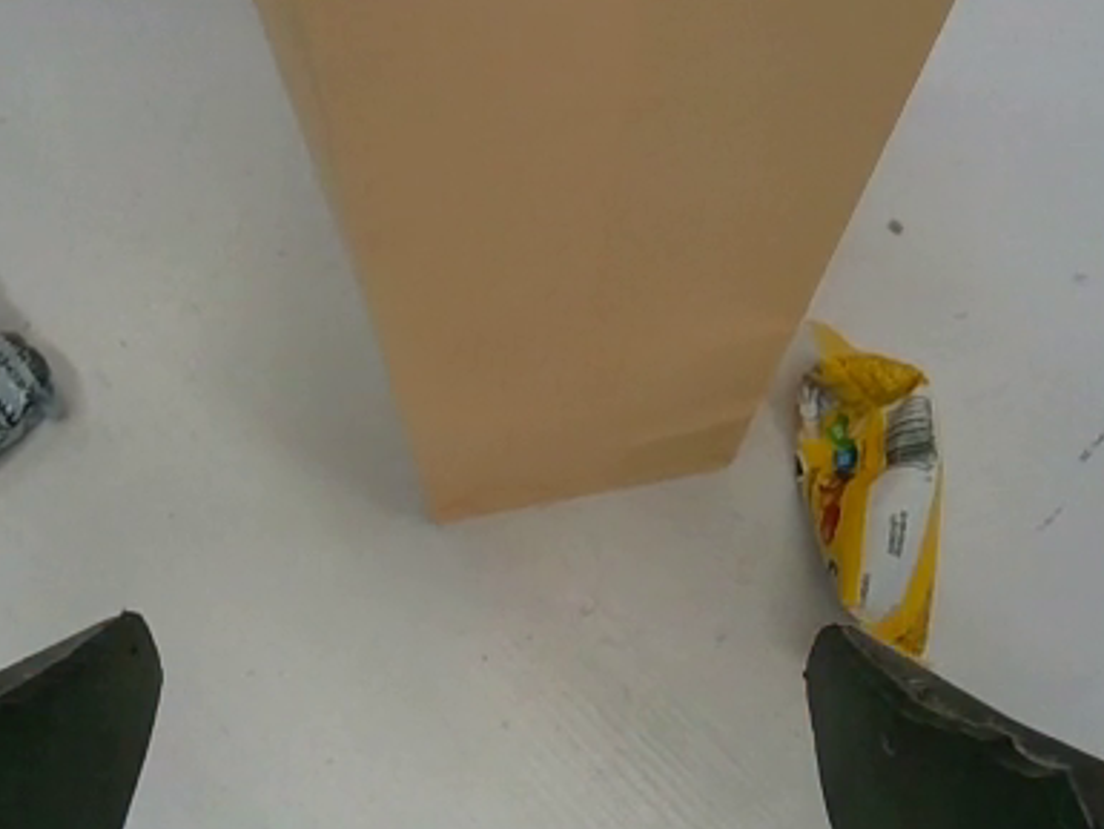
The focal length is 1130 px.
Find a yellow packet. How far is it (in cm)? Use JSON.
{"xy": [867, 463], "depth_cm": 38.3}
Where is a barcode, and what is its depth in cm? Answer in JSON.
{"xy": [913, 420], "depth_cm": 37.2}
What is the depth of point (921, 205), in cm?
44.4
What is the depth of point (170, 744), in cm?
37.6
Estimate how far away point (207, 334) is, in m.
0.422
